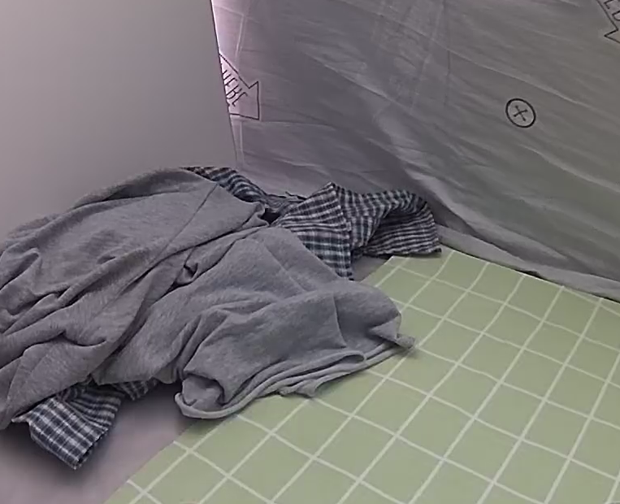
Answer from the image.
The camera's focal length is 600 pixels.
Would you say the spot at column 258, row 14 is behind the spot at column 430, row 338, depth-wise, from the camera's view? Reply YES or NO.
YES
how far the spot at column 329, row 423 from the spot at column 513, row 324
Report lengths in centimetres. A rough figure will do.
19
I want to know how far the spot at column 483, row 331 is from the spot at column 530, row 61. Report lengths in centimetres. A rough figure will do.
25
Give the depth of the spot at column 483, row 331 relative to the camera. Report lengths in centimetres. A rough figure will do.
50
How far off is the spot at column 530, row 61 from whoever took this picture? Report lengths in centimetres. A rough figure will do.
51
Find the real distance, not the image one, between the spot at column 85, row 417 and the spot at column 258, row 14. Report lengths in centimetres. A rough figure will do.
51
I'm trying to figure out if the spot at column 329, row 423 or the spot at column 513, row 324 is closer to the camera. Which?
spot at column 329, row 423
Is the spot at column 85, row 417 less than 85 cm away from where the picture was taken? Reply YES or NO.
YES
